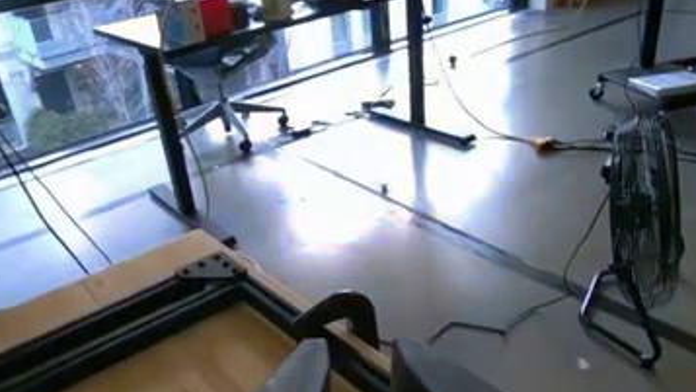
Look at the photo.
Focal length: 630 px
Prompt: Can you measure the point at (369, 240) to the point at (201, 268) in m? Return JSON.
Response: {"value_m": 1.78}

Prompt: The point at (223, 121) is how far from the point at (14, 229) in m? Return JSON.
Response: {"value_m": 1.37}

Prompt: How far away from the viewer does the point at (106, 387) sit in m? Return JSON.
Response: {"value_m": 0.55}

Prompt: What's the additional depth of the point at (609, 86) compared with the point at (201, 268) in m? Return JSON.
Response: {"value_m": 2.90}

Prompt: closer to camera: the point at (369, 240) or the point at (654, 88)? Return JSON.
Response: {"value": "point at (369, 240)"}

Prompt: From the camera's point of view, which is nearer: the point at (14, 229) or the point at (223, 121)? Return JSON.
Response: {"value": "point at (14, 229)"}

